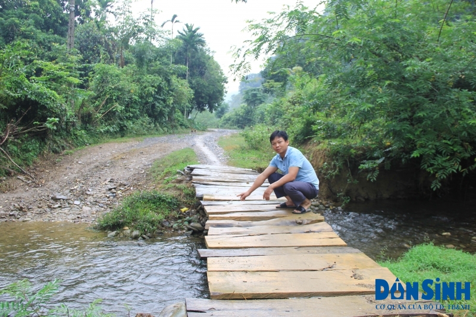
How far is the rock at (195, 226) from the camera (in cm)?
605.1
